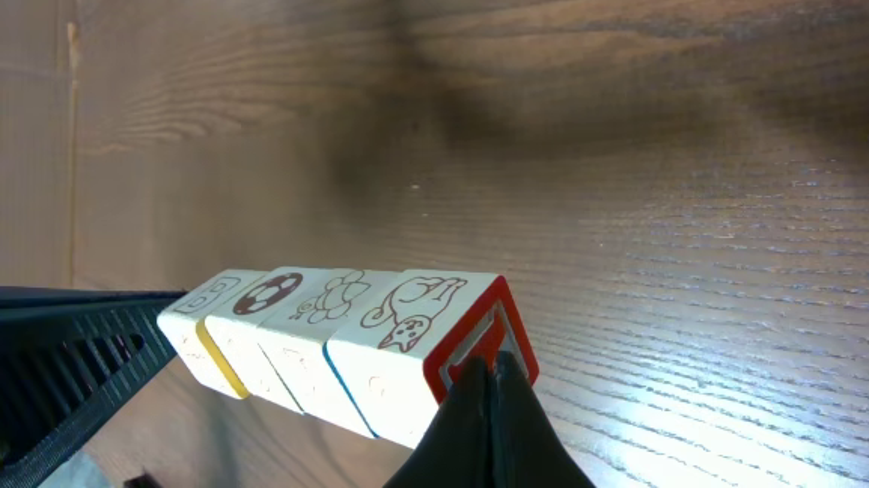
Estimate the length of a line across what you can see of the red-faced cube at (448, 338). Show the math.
True size: about 4.1 cm
Edges: (349, 391), (514, 303)
Size in the image = sqrt((514 - 349)^2 + (391 - 303)^2) = 187 px
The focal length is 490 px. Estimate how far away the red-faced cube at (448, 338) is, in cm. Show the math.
Depth = focal length * true size / size in the image = 490 * 4.1 / 187 = 10.7 cm
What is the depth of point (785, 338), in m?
0.164
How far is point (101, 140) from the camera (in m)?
0.682
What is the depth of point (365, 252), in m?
0.307
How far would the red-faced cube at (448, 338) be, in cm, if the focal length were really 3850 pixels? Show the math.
Depth = focal length * true size / size in the image = 3850 * 4.1 / 187 = 84.4 cm
